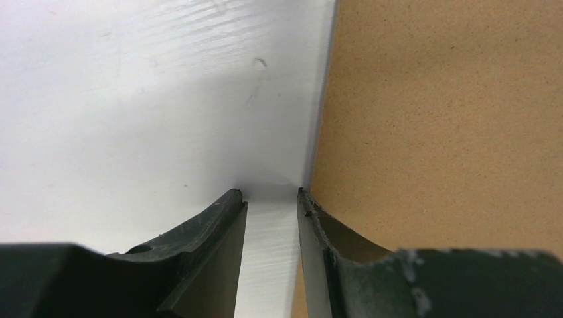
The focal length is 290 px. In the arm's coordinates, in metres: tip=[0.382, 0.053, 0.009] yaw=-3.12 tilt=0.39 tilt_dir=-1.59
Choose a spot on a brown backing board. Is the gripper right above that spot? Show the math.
Brown backing board: at (439, 175)
Spot straight below the gripper: (270, 195)
Error right in the picture: about 0.084 m
Error up in the picture: about 0.012 m
Picture right, in the arm's axes = (cos(yaw), sin(yaw)) = (cos(-3.12), sin(-3.12)) = (-1.000, -0.022)
Picture up, in the arm's axes = (-sin(yaw), cos(yaw)) = (0.022, -1.000)
Move = error right * picture right + error up * picture up = 0.084 * (-1.000, -0.022) + 0.012 * (0.022, -1.000) = (-0.084, -0.014) m
Target = tip + move = (0.382, 0.053) + (-0.084, -0.014) = (0.298, 0.039) m
Distance to move = sqrt((-0.084)^2 + (-0.014)^2) = 0.085 m
Lined up (within 0.02 m)? 0.085 >= 0.02, so no
